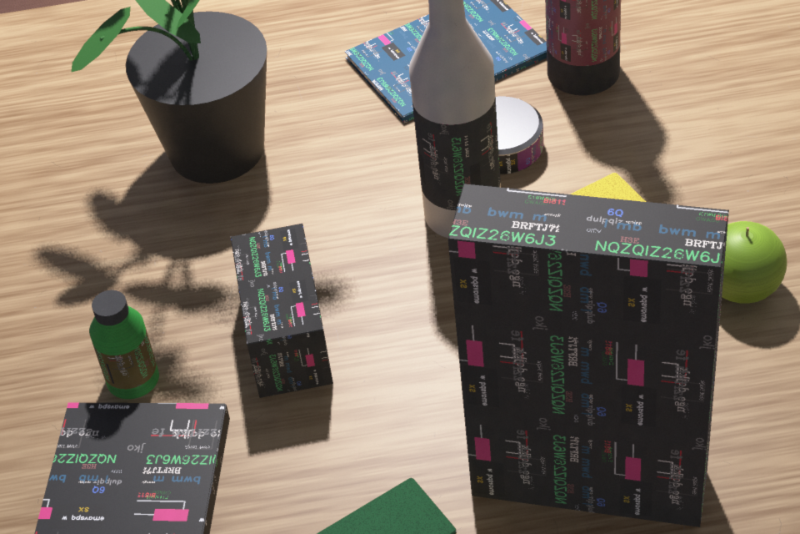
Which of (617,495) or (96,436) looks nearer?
(617,495)

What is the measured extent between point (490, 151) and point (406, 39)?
0.30 meters

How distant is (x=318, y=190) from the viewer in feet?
5.54

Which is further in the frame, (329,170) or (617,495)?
(329,170)

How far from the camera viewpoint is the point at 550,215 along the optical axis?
1.20 meters

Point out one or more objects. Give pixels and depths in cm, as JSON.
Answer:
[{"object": "bottle", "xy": [122, 346], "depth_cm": 147.4}]

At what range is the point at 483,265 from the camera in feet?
3.95

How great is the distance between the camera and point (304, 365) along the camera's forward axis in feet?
4.90

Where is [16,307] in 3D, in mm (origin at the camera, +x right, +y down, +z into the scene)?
(-366, 39, 1615)

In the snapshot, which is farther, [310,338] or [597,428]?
[310,338]

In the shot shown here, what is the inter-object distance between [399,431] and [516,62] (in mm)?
483

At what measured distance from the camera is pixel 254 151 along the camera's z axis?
5.584ft

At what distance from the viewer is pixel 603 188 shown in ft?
5.28

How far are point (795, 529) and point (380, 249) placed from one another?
481 millimetres

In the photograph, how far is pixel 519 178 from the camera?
1.68 metres

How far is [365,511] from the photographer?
1.38 meters

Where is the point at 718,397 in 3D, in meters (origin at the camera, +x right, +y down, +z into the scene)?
(0.277, 0.113, 1.472)

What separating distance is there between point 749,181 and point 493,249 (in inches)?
21.10
